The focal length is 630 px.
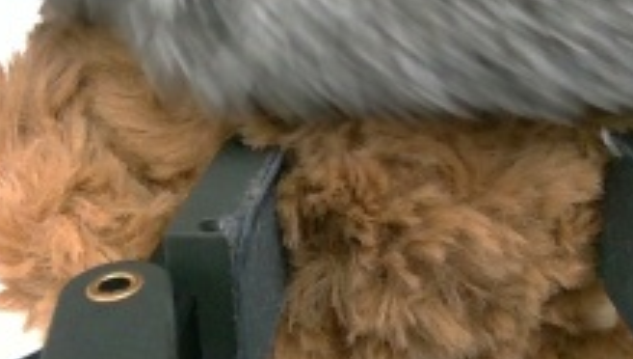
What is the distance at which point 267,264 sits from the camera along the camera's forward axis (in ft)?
0.261

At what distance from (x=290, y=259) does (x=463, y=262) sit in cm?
2.3

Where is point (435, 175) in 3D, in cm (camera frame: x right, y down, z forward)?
(1.6, -0.1, 8.3)

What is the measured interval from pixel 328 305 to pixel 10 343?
5.12 inches

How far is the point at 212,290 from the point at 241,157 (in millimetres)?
22

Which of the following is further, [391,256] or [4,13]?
[4,13]

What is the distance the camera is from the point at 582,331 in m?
0.089

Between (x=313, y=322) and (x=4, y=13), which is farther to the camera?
(x=4, y=13)

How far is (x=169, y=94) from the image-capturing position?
0.303 ft

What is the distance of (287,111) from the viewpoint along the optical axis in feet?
0.283

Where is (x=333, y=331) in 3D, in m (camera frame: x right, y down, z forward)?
(0.003, 0.021, 0.088)

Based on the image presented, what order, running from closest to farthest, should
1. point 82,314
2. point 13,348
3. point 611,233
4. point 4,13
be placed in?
point 82,314 → point 611,233 → point 13,348 → point 4,13

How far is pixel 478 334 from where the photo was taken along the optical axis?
0.082 metres

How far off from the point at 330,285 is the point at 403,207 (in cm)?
1.5

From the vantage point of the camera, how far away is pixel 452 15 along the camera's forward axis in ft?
0.284

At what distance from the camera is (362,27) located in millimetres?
90

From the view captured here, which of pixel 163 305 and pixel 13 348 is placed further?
pixel 13 348

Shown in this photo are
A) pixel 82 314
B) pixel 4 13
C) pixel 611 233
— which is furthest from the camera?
pixel 4 13

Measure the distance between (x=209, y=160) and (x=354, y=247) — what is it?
0.082 ft

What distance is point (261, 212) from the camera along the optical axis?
0.078 metres

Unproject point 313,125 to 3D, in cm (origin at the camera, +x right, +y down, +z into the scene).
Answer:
(0.0, -0.7, 8.7)

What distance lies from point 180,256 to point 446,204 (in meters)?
0.033

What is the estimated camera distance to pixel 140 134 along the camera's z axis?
0.309 ft
